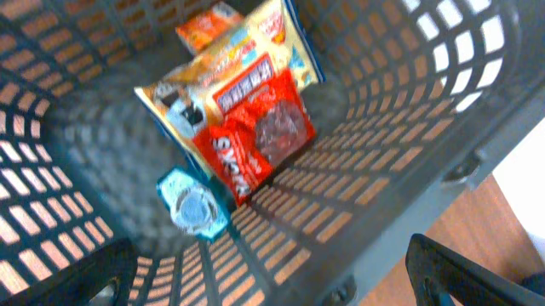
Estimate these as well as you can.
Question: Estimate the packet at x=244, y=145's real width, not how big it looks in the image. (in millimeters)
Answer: 88 mm

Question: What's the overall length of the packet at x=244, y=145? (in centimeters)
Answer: 13.6 cm

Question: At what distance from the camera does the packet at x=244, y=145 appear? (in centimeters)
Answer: 32.1 cm

